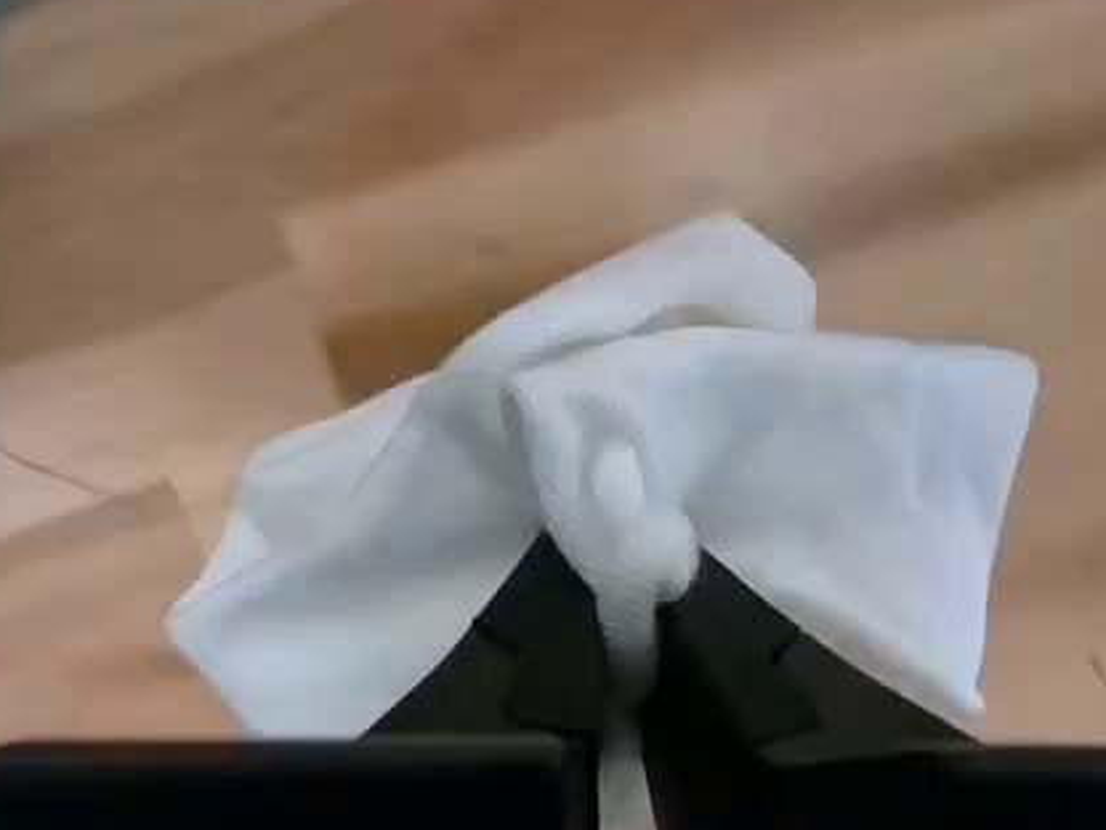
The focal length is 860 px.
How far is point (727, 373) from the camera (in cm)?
10.8
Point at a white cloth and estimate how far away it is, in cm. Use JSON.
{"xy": [652, 424], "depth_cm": 10.2}
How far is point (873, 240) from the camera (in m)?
0.196
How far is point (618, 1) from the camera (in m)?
0.178
